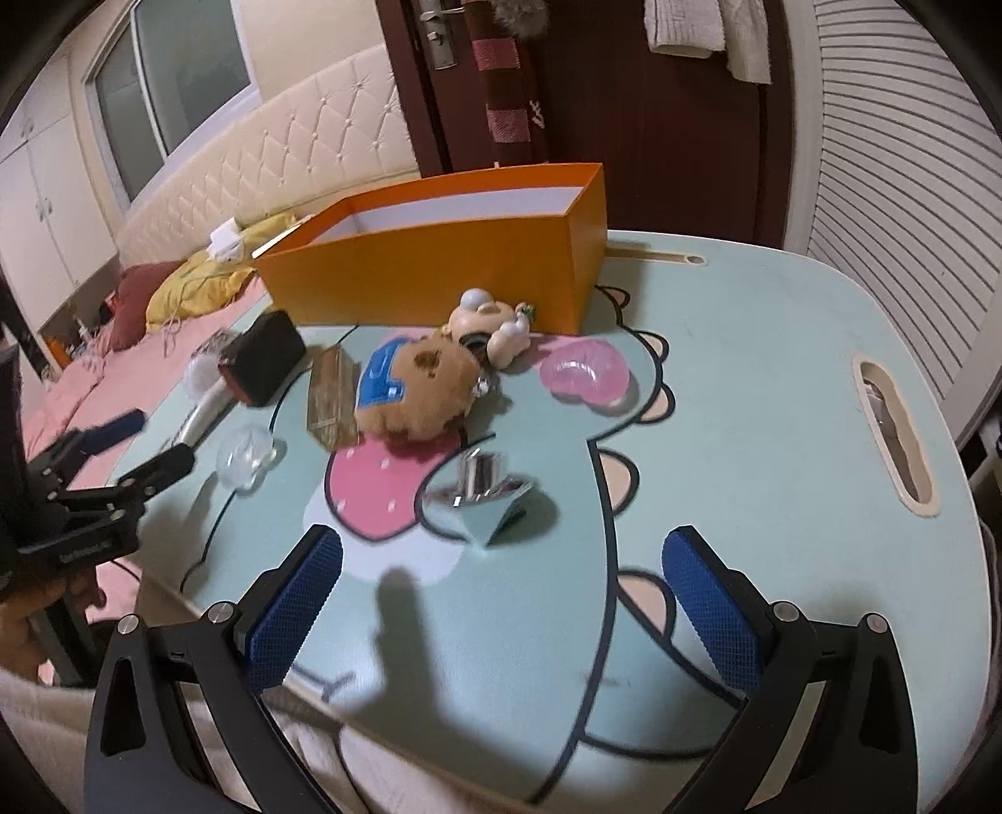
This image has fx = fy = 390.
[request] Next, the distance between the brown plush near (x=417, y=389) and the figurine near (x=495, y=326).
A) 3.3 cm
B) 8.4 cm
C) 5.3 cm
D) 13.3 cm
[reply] C
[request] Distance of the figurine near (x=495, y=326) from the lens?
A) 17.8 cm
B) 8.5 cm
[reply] A
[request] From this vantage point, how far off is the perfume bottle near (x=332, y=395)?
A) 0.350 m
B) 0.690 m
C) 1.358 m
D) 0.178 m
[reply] D
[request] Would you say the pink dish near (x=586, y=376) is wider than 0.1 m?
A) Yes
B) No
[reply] B
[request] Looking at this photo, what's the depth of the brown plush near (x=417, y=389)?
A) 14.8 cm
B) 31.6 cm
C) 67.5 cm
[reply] A
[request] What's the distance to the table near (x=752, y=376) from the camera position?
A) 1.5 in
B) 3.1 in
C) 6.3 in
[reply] C
